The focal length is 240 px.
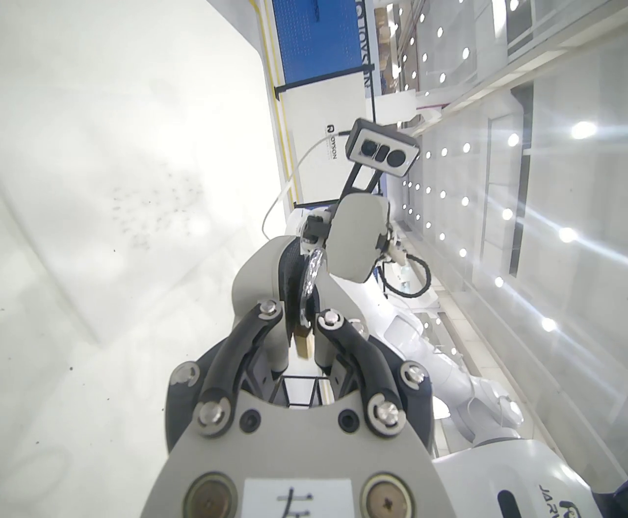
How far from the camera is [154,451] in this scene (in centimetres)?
24.0

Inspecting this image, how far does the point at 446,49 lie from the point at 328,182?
467.4cm

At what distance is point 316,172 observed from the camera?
9.534ft

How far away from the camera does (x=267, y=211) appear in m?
0.583

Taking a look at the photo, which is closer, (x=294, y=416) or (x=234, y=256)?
(x=294, y=416)

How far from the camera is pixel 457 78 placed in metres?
4.515

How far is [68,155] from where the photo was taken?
16.8cm

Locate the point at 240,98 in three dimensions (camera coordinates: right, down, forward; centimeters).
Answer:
(-12.8, -31.7, 45.3)

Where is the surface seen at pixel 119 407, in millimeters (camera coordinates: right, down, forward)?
(-173, 139, 206)

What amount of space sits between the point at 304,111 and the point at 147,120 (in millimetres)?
2869

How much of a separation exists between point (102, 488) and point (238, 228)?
1.201 ft

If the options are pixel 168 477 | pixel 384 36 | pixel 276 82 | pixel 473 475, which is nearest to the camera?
pixel 168 477

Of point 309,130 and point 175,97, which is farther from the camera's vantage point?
point 309,130

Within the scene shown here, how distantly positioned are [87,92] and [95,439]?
11.57 inches

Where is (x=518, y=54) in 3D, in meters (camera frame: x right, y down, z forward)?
(3.298, -3.167, 3.187)

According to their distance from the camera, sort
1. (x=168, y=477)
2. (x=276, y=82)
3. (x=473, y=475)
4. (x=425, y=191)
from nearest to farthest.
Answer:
(x=168, y=477) < (x=473, y=475) < (x=276, y=82) < (x=425, y=191)

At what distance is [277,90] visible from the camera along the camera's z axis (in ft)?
8.589

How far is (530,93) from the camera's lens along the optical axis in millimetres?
3508

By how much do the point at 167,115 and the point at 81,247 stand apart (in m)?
0.185

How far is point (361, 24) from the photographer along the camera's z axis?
2.211 m

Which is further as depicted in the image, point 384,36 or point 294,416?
point 384,36

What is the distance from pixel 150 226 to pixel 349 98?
290.5 cm

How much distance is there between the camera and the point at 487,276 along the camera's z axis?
193.74 inches
